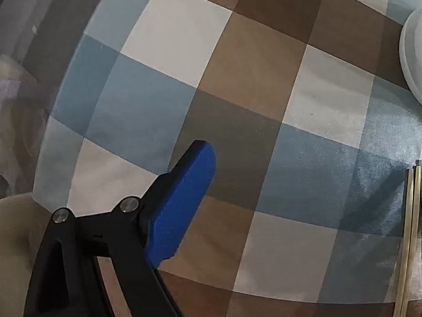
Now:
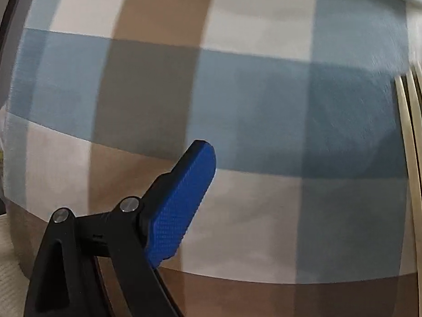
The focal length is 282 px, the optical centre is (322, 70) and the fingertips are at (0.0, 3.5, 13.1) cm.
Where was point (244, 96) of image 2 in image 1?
[309, 166]
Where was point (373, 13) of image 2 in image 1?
[405, 118]
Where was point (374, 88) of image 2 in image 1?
[394, 172]
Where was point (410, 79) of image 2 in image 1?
[418, 170]
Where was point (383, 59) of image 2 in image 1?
[404, 152]
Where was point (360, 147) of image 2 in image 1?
[377, 212]
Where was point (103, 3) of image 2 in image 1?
[188, 49]
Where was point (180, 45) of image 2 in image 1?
[265, 115]
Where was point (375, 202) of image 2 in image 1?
[379, 251]
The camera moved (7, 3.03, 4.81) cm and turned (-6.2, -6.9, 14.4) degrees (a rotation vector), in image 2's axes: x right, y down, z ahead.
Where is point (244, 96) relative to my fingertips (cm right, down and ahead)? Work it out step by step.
Match in image 1: (309, 166)
Lens distortion: small
Corrected for the turn = (309, 166) rotated by (6.2, 6.9, -14.4) degrees = (363, 130)
Shift in x = 363 - 244 = 119 px
Pixels from centre = 363 - 322 = 41 px
Depth = (focal length * move right - pixels from centre * move ahead) / shift = (282 * 7 - 41 * 4.81) / 119 = (1974 - 197.21) / 119 = 1776.79 / 119 = 14.9 cm
Right of the camera: about -4.3 cm
Down from the camera: about 1.4 cm
Offset = (right, down, depth) - fingertips = (-4.3, 1.4, 14.9) - (0.0, 3.5, 13.1) = (-4.3, -2.1, 1.8) cm
Between the fingers? no
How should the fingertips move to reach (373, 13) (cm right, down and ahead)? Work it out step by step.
Match in image 1: (405, 118)
Lens distortion: small
Corrected for the turn = (405, 118) rotated by (6.2, 6.9, -14.4) degrees = (448, 62)
Shift in x = 448 - 373 = 75 px
Pixels from centre = 448 - 322 = 126 px
Depth = (focal length * move right - pixels from centre * move ahead) / shift = (282 * 7 - 126 * 4.81) / 75 = (1974 - 606.06) / 75 = 1367.94 / 75 = 18.2 cm
Right of the camera = (x - centre x) * depth / focal length = (373 - 322) * 18.2 / 282 = 3.3 cm
Down from the camera = (y - centre y) * depth / focal length = (13 - 70) * 18.2 / 282 = -3.7 cm
Offset = (right, down, depth) - fingertips = (3.3, -3.7, 18.2) - (0.0, 3.5, 13.1) = (3.3, -7.2, 5.1) cm
Between the fingers? no
